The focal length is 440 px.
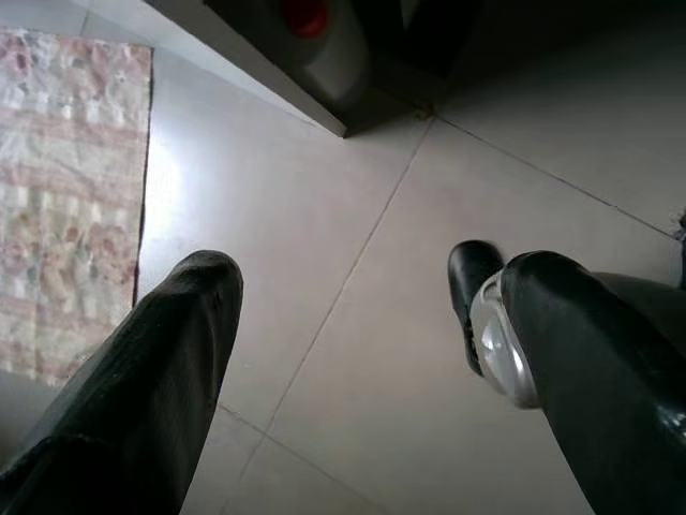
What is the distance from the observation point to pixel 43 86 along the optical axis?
0.735m

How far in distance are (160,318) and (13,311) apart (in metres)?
0.955

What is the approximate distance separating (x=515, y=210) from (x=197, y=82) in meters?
0.516

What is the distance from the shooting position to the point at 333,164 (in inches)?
25.25

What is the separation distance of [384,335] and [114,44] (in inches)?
25.08

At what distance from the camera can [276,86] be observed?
1.180 ft

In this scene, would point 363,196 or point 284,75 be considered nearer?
point 284,75

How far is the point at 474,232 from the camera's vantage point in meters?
0.618

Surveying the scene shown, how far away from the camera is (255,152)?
0.667 metres

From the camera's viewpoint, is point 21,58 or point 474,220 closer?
point 474,220

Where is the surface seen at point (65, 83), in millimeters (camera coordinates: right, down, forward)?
(-472, -287, 726)

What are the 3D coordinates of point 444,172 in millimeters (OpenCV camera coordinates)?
(139, -115, 612)

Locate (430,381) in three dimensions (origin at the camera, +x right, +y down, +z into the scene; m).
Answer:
(0.129, 0.196, 0.663)

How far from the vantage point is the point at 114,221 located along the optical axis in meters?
0.741

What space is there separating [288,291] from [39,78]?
56.3cm

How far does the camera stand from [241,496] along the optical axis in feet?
2.514

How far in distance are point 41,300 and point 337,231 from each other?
0.577m

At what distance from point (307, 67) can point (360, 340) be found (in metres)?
0.415

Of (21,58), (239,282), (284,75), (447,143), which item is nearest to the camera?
(239,282)

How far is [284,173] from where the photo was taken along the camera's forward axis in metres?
0.660

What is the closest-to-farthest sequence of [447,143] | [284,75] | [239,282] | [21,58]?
[239,282] → [284,75] → [447,143] → [21,58]

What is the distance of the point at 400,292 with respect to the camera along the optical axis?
0.653 m

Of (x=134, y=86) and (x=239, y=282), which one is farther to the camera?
(x=134, y=86)
